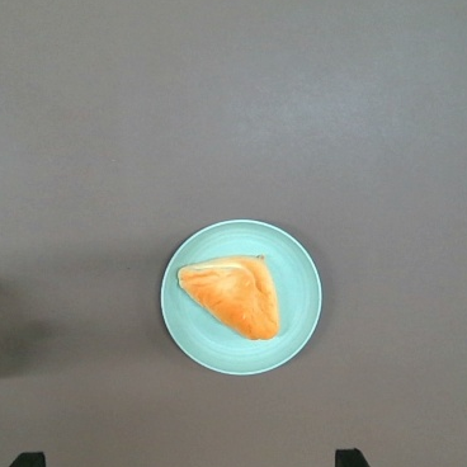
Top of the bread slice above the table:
43 millimetres.
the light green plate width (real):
199 millimetres.
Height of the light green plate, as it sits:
16 millimetres.
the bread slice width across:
96 millimetres.
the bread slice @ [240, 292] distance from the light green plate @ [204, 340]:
90 millimetres.
